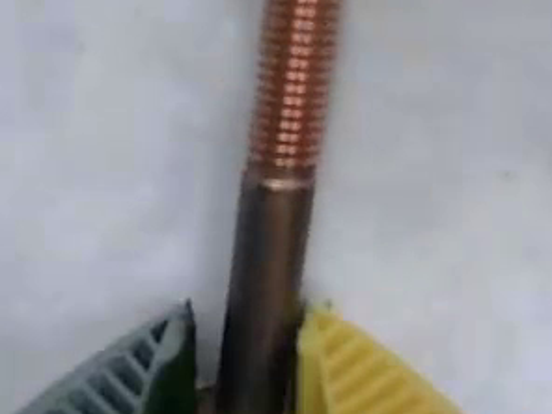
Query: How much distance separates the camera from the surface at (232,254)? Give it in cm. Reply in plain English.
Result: The camera is 11.2 cm from the surface at (232,254).
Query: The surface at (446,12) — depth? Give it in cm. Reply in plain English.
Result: Roughly 10.2 cm from the viewpoint.
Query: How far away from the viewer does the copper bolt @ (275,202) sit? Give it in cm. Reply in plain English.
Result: It's roughly 10.5 cm from the lens.
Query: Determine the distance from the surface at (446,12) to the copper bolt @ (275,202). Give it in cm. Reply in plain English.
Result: 3.1 cm or so.
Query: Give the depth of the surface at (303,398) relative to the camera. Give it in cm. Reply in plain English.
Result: Maybe 11.1 cm.
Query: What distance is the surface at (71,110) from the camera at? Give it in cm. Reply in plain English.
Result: The surface at (71,110) sits about 10.7 cm away.
